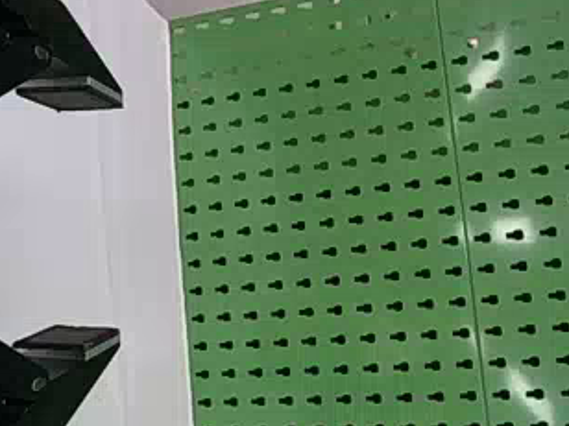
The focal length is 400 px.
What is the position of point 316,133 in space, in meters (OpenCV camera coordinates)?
(0.057, -0.139, 0.701)

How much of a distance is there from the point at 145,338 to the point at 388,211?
1.427 feet

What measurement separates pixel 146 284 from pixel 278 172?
0.941 feet

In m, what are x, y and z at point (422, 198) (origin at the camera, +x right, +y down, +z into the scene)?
(0.229, -0.024, 0.656)

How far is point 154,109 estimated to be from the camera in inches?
27.47

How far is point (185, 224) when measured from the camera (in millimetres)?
739

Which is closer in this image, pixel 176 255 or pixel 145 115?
pixel 145 115

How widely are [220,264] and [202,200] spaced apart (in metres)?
0.123

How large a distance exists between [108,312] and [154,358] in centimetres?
13.3

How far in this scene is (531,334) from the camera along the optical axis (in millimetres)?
607

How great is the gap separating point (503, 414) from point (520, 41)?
0.601m

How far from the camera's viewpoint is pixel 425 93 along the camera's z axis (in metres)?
0.667

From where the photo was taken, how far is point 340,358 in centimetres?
66.4

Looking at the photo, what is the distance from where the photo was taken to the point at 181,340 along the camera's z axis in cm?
70.6

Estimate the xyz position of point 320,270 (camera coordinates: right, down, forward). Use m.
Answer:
(0.062, 0.098, 0.682)

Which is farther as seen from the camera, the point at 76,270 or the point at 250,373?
the point at 250,373

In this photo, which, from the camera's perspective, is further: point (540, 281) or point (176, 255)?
point (176, 255)

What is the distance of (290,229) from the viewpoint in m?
0.698

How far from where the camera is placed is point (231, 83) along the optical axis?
2.433ft

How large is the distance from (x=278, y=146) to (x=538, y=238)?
17.86 inches

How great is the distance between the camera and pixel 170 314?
2.229 feet

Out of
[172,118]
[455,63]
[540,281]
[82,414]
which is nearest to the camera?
[82,414]

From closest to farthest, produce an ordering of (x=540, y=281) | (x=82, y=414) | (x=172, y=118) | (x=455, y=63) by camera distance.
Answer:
(x=82, y=414) → (x=540, y=281) → (x=455, y=63) → (x=172, y=118)
